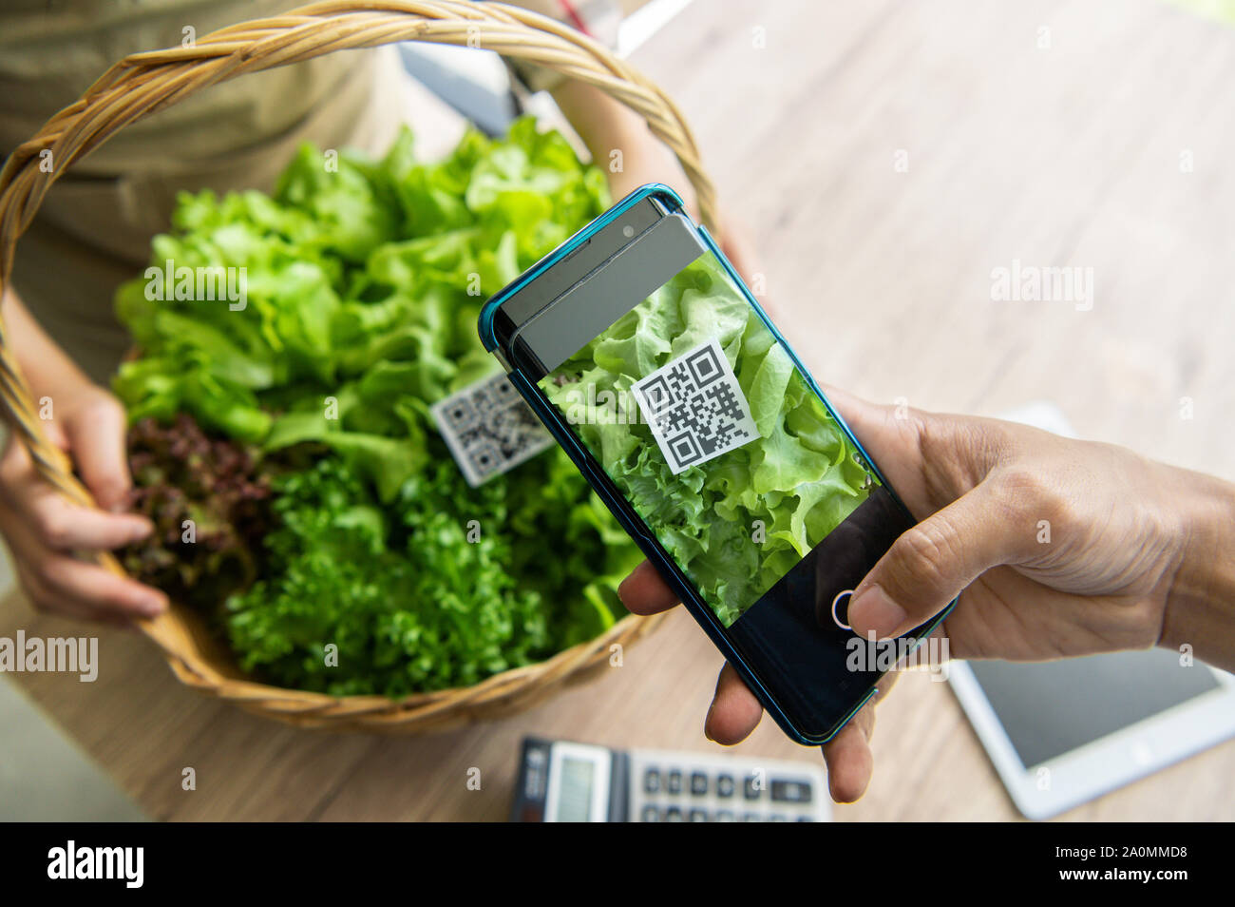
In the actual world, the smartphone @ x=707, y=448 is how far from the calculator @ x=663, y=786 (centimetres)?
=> Close to 17.9 centimetres.
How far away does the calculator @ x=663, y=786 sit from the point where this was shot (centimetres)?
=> Estimated at 42.0 centimetres.
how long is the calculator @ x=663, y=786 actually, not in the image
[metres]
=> Looks like 0.134 metres.
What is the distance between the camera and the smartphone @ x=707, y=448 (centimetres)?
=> Approximately 31.9 centimetres.
